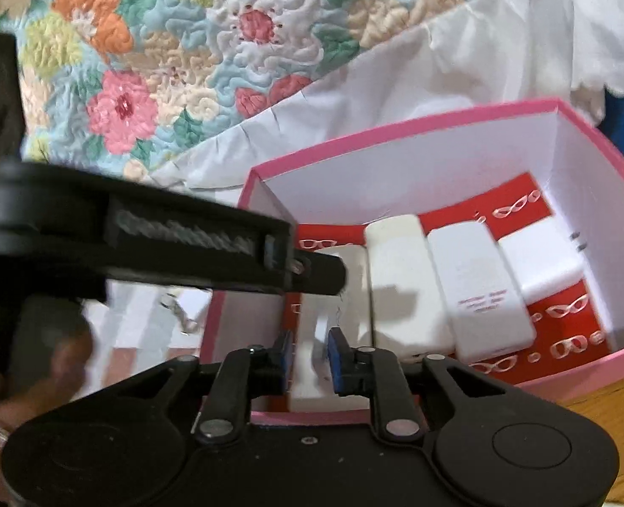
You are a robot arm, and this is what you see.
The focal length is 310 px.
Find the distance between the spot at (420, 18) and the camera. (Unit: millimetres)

around 238 millimetres

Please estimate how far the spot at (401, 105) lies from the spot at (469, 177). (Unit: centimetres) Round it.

around 13 centimetres

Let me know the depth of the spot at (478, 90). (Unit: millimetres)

around 275 millimetres

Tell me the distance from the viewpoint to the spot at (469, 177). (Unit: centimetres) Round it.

around 26 centimetres

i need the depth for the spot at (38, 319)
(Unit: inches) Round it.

around 3 inches

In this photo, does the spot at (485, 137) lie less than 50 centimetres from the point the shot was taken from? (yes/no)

yes

